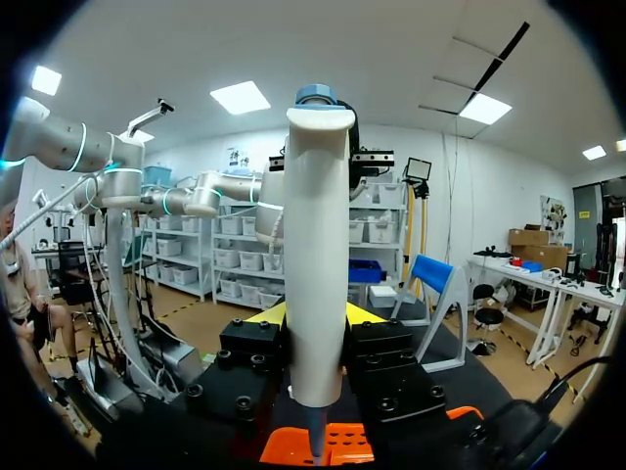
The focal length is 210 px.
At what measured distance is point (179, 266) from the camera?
282.1 centimetres

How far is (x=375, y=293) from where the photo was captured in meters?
0.865

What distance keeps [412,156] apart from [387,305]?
2445 mm

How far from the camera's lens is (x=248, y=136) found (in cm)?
296.3

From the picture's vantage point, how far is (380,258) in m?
2.627

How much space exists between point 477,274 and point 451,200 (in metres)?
1.213

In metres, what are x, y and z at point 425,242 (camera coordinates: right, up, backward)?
(1.481, -0.185, -2.539)

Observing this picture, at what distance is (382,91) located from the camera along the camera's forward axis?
1.854 metres

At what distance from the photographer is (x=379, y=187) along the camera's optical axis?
2.156 meters

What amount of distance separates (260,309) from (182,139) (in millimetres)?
3305

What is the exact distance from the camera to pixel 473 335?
153.0 centimetres

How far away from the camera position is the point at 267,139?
291.1cm

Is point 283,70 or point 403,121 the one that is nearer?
point 283,70

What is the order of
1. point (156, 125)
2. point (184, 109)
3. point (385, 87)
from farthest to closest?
1. point (156, 125)
2. point (184, 109)
3. point (385, 87)

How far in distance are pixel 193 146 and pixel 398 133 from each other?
11.641ft

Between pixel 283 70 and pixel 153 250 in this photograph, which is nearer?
pixel 283 70

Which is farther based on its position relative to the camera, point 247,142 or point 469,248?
point 247,142

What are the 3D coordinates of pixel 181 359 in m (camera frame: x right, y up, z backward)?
(-0.770, -0.742, -0.801)

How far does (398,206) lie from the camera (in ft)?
6.862

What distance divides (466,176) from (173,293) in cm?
482.0

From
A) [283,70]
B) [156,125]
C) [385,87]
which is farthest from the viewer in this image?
[156,125]

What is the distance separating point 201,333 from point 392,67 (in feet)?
10.527

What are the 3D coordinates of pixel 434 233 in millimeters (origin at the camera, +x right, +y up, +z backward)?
(1620, -66, -2524)
